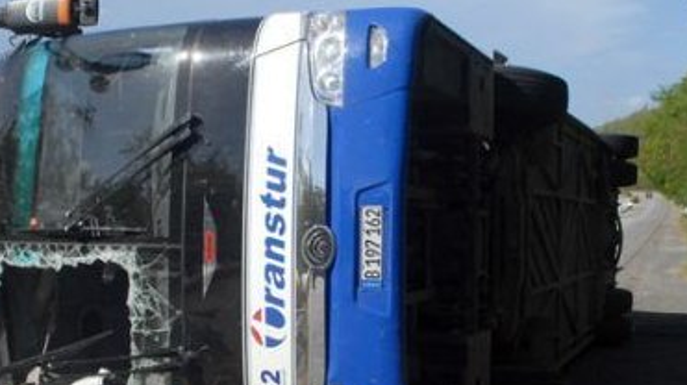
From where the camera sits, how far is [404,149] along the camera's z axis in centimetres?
500

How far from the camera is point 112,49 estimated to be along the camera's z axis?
18.5 feet

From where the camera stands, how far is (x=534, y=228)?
25.3 feet

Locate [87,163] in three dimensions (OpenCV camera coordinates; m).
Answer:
(-1.33, -0.15, 5.50)

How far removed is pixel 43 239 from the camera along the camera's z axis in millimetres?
5553

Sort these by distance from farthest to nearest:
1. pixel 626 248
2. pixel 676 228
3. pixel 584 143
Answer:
pixel 676 228 → pixel 626 248 → pixel 584 143

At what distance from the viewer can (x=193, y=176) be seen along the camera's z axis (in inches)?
208

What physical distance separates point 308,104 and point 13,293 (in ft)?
6.78

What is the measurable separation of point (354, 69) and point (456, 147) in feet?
3.36

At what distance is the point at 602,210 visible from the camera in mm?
11575

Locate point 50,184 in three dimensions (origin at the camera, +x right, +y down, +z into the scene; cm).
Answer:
(-156, -5, 559)

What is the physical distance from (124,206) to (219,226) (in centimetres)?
54

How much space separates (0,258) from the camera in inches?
224

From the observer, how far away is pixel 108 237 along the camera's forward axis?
538 cm

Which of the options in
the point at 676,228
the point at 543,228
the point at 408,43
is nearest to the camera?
the point at 408,43

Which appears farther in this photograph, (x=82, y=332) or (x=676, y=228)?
(x=676, y=228)

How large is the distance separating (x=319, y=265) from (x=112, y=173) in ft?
4.00

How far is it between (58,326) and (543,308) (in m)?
3.72

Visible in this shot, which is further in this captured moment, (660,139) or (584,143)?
(660,139)

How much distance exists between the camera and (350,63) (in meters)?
5.11

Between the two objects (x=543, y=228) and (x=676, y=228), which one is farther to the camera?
(x=676, y=228)

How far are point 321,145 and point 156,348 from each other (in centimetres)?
133

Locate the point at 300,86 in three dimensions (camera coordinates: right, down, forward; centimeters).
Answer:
(-21, -51, 518)
